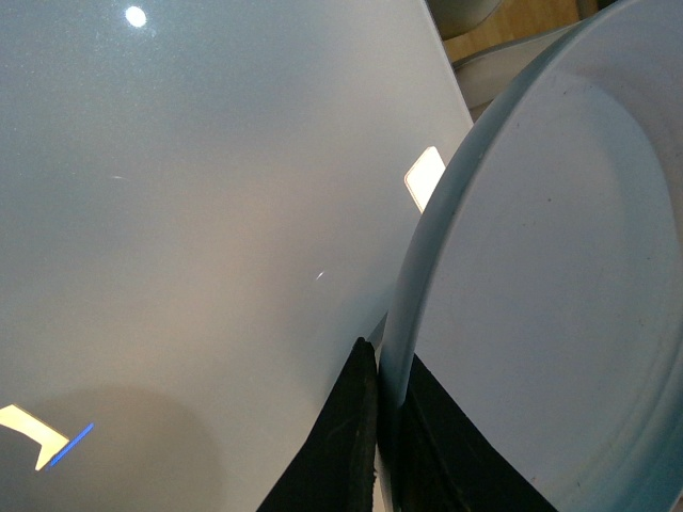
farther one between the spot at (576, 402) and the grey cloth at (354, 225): not in this picture
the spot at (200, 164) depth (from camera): 36.8 centimetres
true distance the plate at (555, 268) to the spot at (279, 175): 31.8 centimetres
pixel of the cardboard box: not visible
